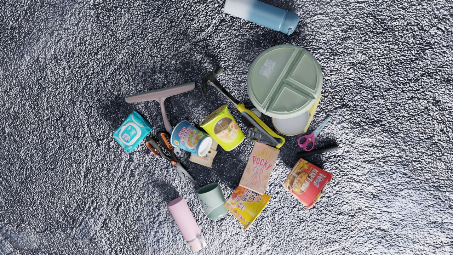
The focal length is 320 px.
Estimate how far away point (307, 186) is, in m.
0.975
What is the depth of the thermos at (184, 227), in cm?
117.9
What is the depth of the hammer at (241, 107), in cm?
100.8
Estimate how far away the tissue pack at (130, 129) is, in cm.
114.7
